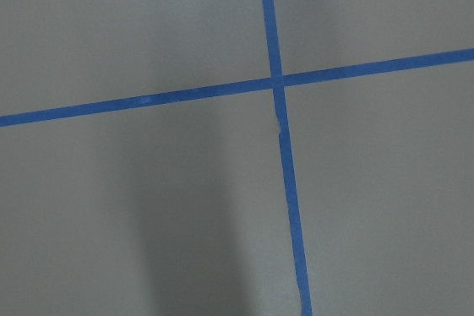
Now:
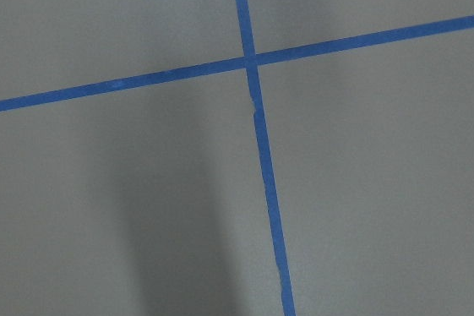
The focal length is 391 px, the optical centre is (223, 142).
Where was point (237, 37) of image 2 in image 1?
[264, 58]
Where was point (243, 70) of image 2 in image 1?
[270, 90]
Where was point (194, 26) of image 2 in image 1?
[223, 46]
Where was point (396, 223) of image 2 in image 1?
[418, 246]
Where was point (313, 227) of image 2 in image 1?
[335, 248]
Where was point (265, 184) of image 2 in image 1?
[288, 204]
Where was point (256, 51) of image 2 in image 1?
[283, 73]
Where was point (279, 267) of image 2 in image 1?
[299, 287]
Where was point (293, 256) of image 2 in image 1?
[314, 276]
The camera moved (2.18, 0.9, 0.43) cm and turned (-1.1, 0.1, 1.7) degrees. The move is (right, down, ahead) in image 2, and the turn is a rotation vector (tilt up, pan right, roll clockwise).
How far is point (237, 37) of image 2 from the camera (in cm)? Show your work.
Same point in image 1: (264, 58)
Lens distortion: small
Without the rotation = (264, 58) rotated by (1.1, -0.1, -1.7) degrees = (261, 49)
Shift in x = 261 - 237 = 24 px
Pixels from centre = 261 - 223 = 38 px
Depth = (focal length * move right - pixels from centre * move ahead) / shift = (391 * 2.18 - 38 * 0.43) / 24 = (852.38 - 16.34) / 24 = 836.04 / 24 = 34.8 cm
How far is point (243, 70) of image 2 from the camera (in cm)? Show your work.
Same point in image 1: (270, 90)
Lens distortion: small
Without the rotation = (270, 90) rotated by (1.1, -0.1, -1.7) degrees = (268, 81)
Shift in x = 268 - 243 = 25 px
Pixels from centre = 268 - 223 = 45 px
Depth = (focal length * move right - pixels from centre * move ahead) / shift = (391 * 2.18 - 45 * 0.43) / 25 = (852.38 - 19.35) / 25 = 833.03 / 25 = 33.3 cm
